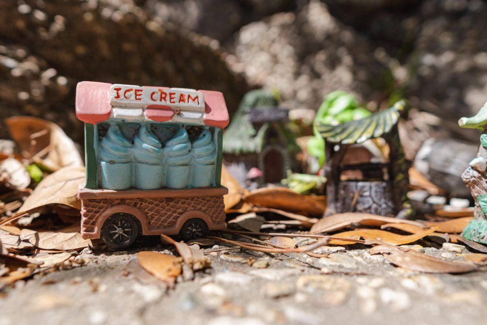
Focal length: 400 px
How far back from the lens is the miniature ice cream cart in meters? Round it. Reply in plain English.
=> The miniature ice cream cart appears at a camera distance of 0.16 metres.
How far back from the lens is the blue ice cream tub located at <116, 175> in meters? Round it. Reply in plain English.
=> The blue ice cream tub located at <116, 175> appears at a camera distance of 0.15 metres.
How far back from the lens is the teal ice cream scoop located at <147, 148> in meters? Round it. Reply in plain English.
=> The teal ice cream scoop located at <147, 148> appears at a camera distance of 0.15 metres.
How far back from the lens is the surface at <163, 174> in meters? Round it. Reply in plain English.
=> The surface at <163, 174> appears at a camera distance of 0.16 metres.
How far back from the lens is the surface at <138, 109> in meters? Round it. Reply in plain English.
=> The surface at <138, 109> appears at a camera distance of 0.15 metres.
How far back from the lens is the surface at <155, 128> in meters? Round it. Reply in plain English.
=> The surface at <155, 128> appears at a camera distance of 0.16 metres.
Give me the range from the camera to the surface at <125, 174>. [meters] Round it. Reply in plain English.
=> The z-distance from the camera to the surface at <125, 174> is 0.16 metres.
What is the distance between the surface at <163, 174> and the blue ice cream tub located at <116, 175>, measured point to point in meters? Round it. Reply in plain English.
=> Going straight from the surface at <163, 174> to the blue ice cream tub located at <116, 175> covers 0.02 metres.
